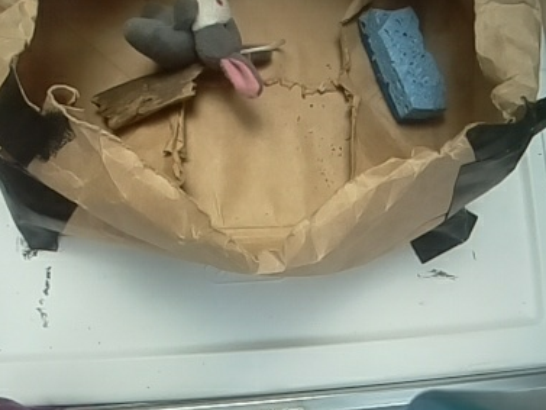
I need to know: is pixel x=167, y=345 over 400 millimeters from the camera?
no
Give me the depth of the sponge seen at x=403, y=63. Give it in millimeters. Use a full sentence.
From the lens, the sponge seen at x=403, y=63 is about 287 millimeters away.
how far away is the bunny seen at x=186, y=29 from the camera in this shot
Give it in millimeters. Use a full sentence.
The bunny seen at x=186, y=29 sits 261 millimeters from the camera.
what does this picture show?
an open brown paper bag with a grey plush toy, a piece of wood or bark and a blue sponge inside it.
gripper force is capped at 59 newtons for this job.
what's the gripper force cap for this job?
it's capped at 59 newtons.
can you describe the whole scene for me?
a crumpled brown paper bag with black tape on its sides lies open on a white surface. inside are a grey stuffed toy with a pink part, a rough brown piece that looks like wood or bark, and a blue sponge off to the right. there are a few dark marks on the white surface too.
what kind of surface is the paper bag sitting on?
it's on a white surface with some dark marks on it.
